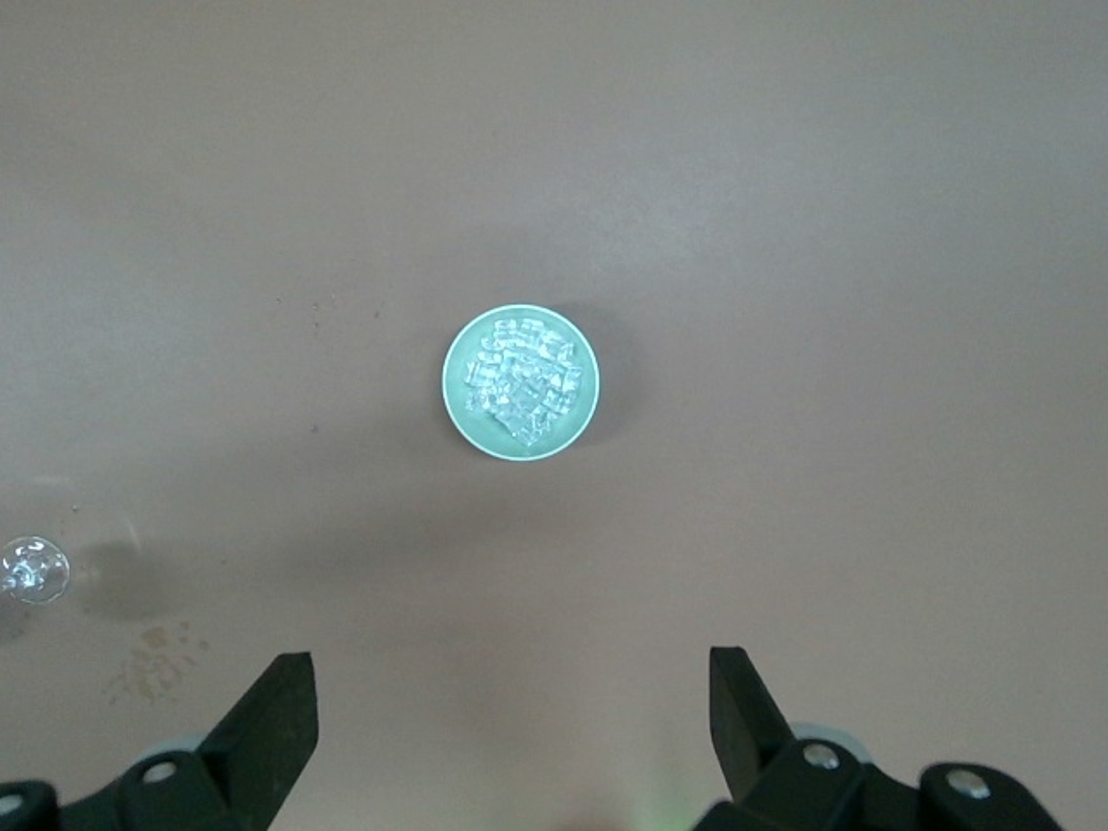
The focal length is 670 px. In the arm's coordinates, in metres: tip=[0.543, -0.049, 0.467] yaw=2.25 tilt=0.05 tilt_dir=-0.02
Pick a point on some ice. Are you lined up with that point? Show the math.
Ice: at (520, 381)
Going straight down, the gripper lands at: (555, 411)
Error right in the picture: about -0.031 m
Error up in the picture: about 0.027 m
Picture right, in the arm's axes = (cos(yaw), sin(yaw)) = (cos(2.25), sin(2.25)) = (-0.628, 0.778)
Picture up, in the arm's axes = (-sin(yaw), cos(yaw)) = (-0.778, -0.628)
Move = error right * picture right + error up * picture up = -0.031 * (-0.628, 0.778) + 0.027 * (-0.778, -0.628) = (-0.002, -0.041) m
New position = tip + move = (0.543, -0.049) + (-0.002, -0.041) = (0.541, -0.090) m
Length of the move = sqrt((-0.002)^2 + (-0.041)^2) = 0.041 m
Lined up (within 0.02 m)? 0.041 >= 0.02, so no
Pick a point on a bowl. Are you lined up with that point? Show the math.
Bowl: at (454, 407)
Going straight down, the gripper lands at: (555, 411)
Error right in the picture: about -0.088 m
Error up in the picture: about 0.006 m
Picture right, in the arm's axes = (cos(yaw), sin(yaw)) = (cos(2.25), sin(2.25)) = (-0.628, 0.778)
Picture up, in the arm's axes = (-sin(yaw), cos(yaw)) = (-0.778, -0.628)
Move = error right * picture right + error up * picture up = -0.088 * (-0.628, 0.778) + 0.006 * (-0.778, -0.628) = (0.051, -0.072) m
New position = tip + move = (0.543, -0.049) + (0.051, -0.072) = (0.594, -0.121) m
Length of the move = sqrt(0.051^2 + (-0.072)^2) = 0.088 m
Lined up (within 0.02 m)? 0.088 >= 0.02, so no
